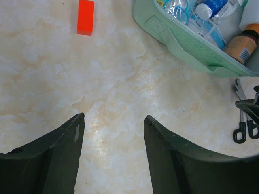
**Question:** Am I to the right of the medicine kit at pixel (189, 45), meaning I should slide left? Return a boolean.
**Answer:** False

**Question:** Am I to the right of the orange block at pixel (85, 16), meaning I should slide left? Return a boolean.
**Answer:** True

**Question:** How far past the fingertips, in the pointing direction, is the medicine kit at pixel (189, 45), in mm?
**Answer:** About 169 millimetres

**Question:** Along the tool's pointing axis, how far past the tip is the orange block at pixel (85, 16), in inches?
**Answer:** About 8.1 inches

